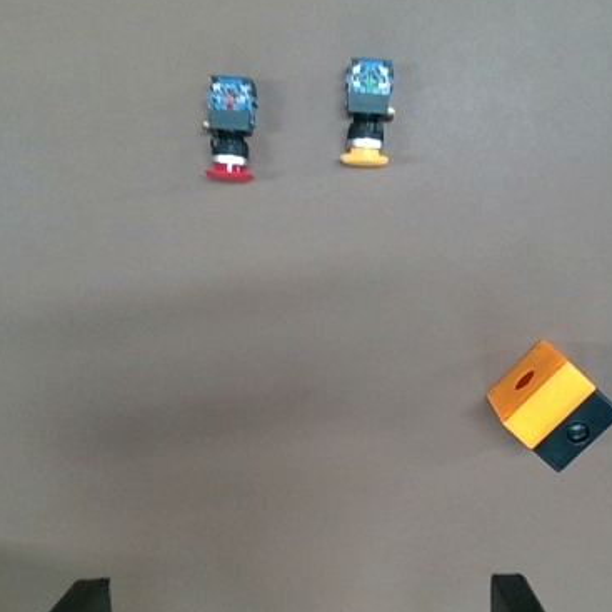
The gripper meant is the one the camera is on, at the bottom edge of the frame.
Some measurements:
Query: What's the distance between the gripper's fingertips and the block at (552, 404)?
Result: 39.1 cm
